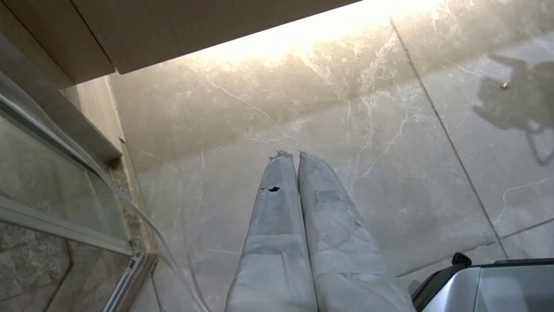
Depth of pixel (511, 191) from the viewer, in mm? approximately 754mm
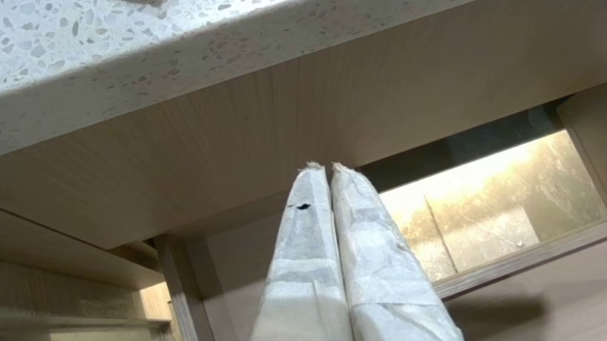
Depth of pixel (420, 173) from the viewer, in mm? approximately 819mm
